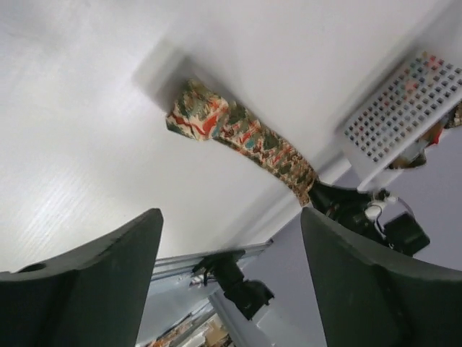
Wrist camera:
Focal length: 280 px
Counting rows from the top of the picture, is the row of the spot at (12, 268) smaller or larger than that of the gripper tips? larger
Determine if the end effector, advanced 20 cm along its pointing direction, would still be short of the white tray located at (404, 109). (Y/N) Y
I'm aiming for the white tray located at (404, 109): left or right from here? right
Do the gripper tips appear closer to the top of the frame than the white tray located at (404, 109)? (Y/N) N
